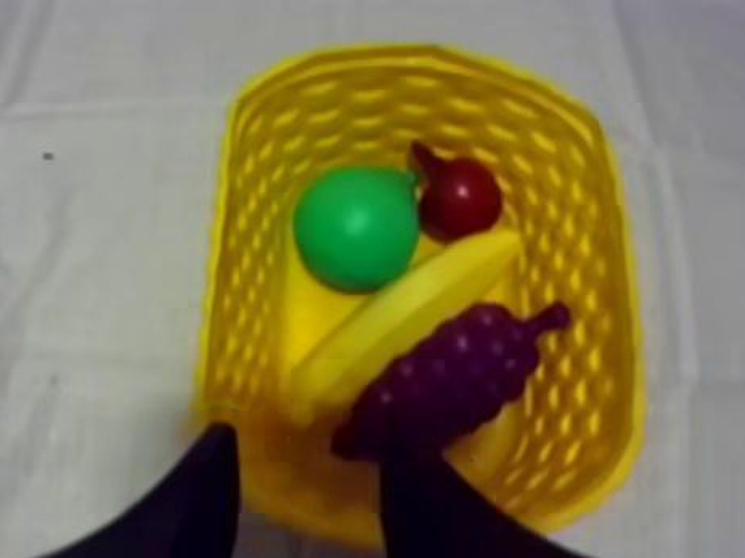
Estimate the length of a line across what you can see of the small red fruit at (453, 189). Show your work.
Actual span ≈ 4.2 cm
Opposite edges: (422, 194), (497, 184)
Apparent span = √((497 − 422)² + (194 − 184)²) = 76 px
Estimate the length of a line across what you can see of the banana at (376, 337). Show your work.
Actual span ≈ 14.2 cm
Opposite edges: (290, 406), (510, 231)
Apparent span = √((510 − 290)² + (406 − 231)²) = 281 px
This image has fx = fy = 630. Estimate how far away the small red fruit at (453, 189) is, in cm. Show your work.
Depth = focal length × actual span ÷ apparent span = 630 × 4.2 ÷ 76 = 34.8 cm
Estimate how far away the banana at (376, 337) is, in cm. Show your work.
Depth = focal length × actual span ÷ apparent span = 630 × 14.2 ÷ 281 = 31.8 cm
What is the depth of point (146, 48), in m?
0.399
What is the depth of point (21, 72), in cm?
39.1
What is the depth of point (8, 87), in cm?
38.7
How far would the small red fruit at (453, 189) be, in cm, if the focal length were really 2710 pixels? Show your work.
Depth = focal length × actual span ÷ apparent span = 2710 × 4.2 ÷ 76 = 149.8 cm
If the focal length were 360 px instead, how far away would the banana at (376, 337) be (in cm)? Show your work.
Depth = focal length × actual span ÷ apparent span = 360 × 14.2 ÷ 281 = 18.2 cm
